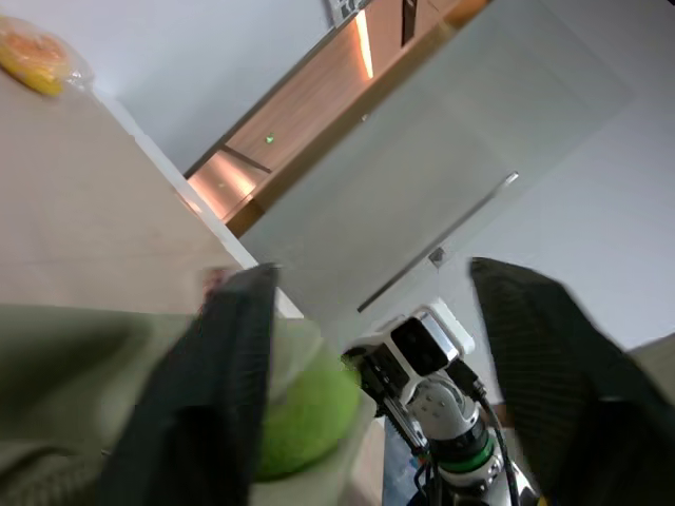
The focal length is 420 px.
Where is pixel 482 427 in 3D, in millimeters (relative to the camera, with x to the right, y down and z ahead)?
(134, 161, 381)

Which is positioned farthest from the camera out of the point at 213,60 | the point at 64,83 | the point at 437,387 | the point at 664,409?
the point at 213,60

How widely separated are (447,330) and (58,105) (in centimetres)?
57.1

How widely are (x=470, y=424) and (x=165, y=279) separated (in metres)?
0.34

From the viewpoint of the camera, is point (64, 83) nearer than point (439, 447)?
No

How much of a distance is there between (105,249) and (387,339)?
0.29 meters

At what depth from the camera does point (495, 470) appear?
383mm

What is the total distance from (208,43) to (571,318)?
96.9 cm

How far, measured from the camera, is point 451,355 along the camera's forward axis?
302 millimetres

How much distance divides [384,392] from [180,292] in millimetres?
266

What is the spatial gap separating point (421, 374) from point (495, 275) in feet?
0.76

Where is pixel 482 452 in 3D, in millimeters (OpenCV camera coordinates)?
(134, 185, 381)

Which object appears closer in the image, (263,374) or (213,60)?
(263,374)

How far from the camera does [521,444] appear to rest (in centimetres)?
8.0

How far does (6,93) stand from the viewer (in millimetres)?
457

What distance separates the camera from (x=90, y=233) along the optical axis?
398mm

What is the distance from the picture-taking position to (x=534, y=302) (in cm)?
7.5

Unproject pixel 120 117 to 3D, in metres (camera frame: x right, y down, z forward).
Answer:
(-0.372, -0.235, 0.704)

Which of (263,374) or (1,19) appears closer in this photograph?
(263,374)

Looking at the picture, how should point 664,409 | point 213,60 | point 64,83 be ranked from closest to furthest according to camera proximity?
point 664,409 → point 64,83 → point 213,60

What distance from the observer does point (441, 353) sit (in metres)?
0.30

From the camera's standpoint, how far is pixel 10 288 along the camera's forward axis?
0.27 m

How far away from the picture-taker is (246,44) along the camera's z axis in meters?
0.94
